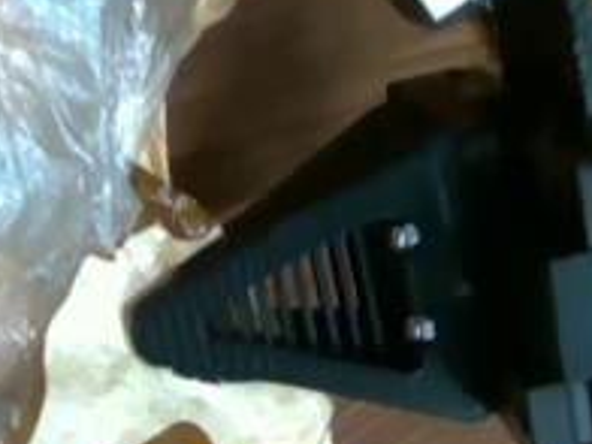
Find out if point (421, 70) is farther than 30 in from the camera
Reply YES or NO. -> NO
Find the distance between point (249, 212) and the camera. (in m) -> 0.22 m
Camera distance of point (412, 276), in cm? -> 21 cm
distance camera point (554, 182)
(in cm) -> 19 cm
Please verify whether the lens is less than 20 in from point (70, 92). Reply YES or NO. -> YES
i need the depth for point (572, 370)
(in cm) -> 19 cm
